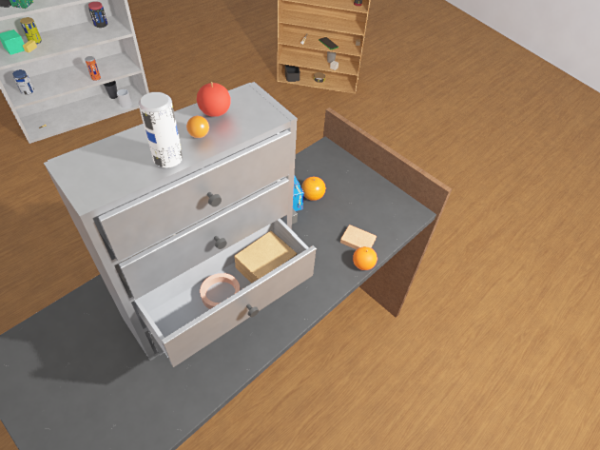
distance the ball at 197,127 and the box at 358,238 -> Taking depth into account, the ball at 197,127 and the box at 358,238 are 2.5 ft apart.
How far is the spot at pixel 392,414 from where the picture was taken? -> Seen from the camera, the spot at pixel 392,414 lies at a depth of 6.3 ft.
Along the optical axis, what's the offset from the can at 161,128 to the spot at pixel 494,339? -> Seen from the camera, the spot at pixel 494,339 lies further off than the can at 161,128 by about 4.4 ft.
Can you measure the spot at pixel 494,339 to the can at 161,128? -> Measured in 3D, the distance from the spot at pixel 494,339 to the can at 161,128 is 6.3 ft.
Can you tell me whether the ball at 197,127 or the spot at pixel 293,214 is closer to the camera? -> Comparing how far the ball at 197,127 and the spot at pixel 293,214 are from the camera, the nearer is the ball at 197,127.
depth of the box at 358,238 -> The estimated depth of the box at 358,238 from the camera is 5.0 ft.
